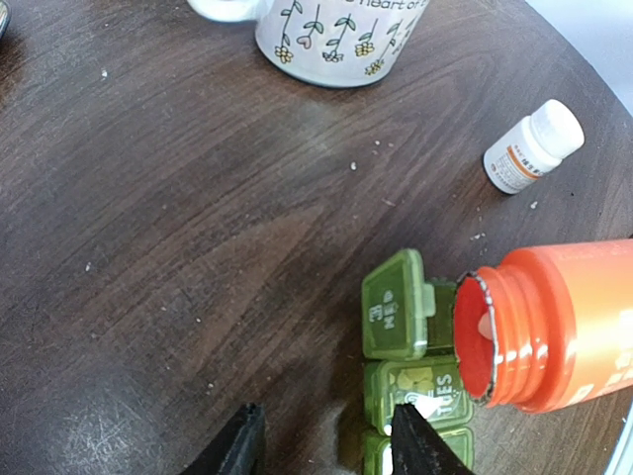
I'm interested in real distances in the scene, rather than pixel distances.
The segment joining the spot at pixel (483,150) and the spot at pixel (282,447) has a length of 20 cm.
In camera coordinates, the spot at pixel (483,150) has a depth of 19 cm.
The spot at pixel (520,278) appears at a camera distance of 8 cm.
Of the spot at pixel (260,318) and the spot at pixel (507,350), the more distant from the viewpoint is the spot at pixel (260,318).
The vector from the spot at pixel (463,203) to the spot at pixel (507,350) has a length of 11 cm.
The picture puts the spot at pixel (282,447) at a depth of 11 cm.
